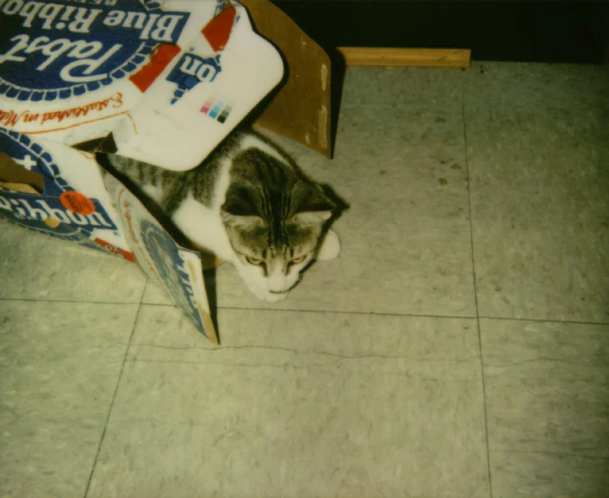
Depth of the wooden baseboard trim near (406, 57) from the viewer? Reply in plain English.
Somewhere near 30 inches.

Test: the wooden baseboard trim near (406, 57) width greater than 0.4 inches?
yes

